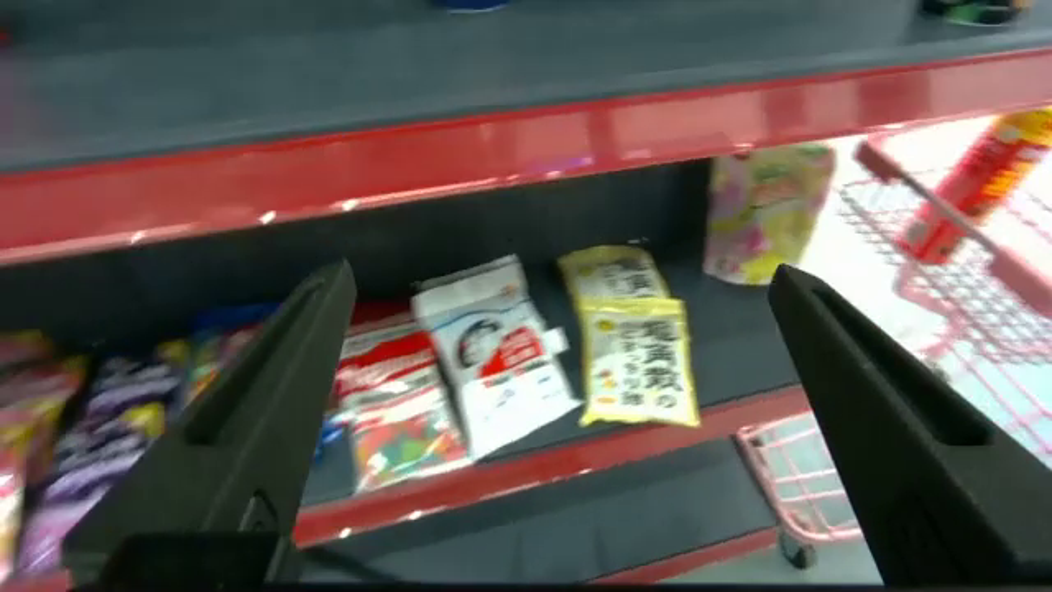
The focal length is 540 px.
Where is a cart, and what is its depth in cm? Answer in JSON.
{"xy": [1006, 290], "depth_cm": 54.7}
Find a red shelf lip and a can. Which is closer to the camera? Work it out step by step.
Red shelf lip: pixel (129, 203), depth ≈ 27.0 cm
Can: pixel (1010, 148), depth ≈ 57.6 cm
Compare the depths: 27.0 < 57.6
Closer to the camera: red shelf lip
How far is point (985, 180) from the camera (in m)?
0.60
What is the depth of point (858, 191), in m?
0.75
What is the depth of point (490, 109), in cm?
29.6
